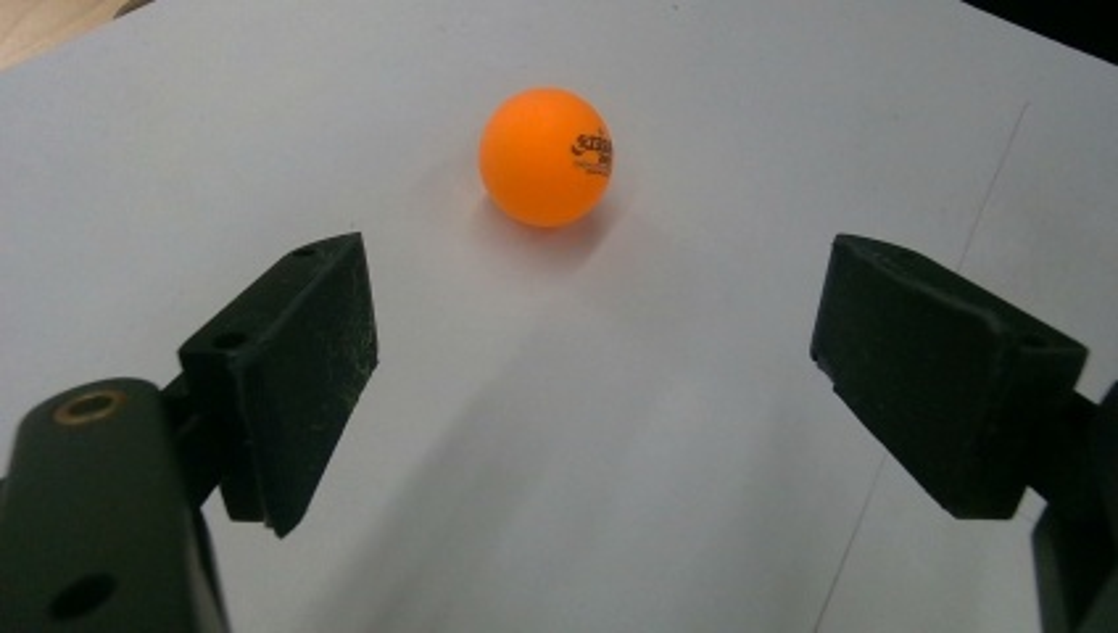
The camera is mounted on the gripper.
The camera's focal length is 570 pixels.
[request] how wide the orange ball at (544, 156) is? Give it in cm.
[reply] 3.6 cm
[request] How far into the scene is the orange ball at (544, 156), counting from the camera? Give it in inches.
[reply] 6.0 in
